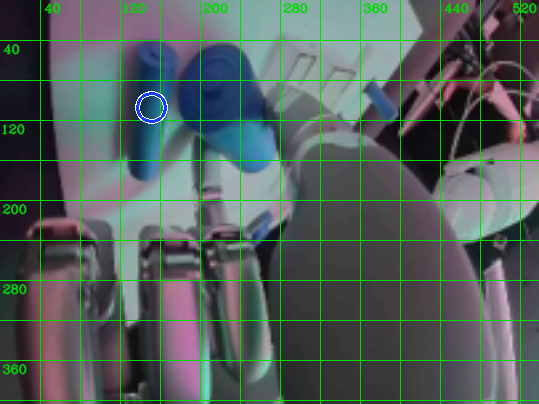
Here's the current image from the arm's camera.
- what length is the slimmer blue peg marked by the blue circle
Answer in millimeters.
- 50 mm
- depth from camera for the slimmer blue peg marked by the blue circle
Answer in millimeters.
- 84 mm
